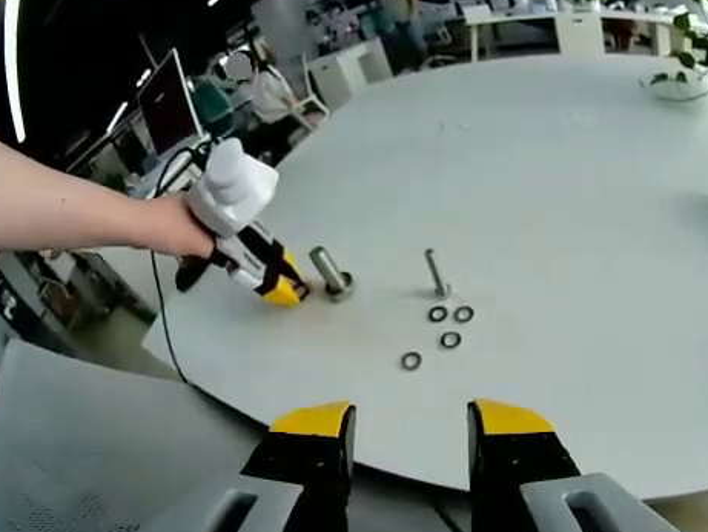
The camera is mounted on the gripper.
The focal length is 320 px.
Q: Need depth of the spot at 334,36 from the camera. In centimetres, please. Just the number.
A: 371.9
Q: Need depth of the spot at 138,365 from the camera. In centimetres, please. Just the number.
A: 179.9
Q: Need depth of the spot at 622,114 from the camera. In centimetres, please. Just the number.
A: 39.1
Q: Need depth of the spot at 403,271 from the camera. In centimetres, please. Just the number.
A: 35.7
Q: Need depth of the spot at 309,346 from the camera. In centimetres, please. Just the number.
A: 33.8
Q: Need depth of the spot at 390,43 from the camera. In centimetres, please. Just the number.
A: 343.6
